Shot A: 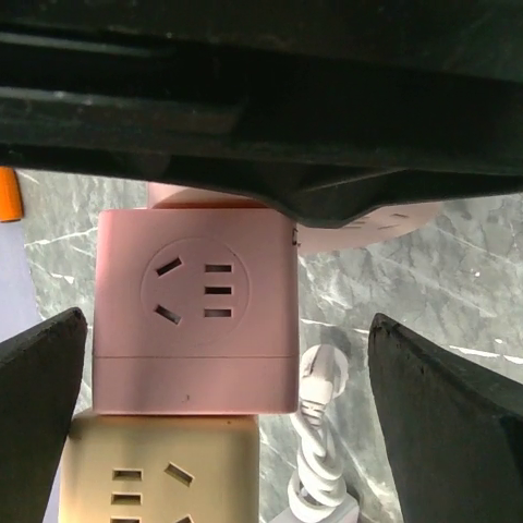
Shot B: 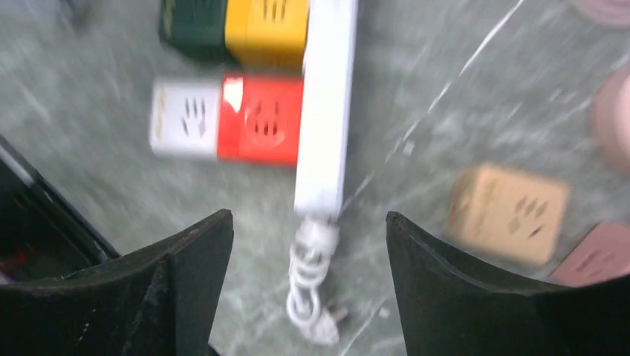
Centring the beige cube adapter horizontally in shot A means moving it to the right.
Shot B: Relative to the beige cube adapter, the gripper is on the left.
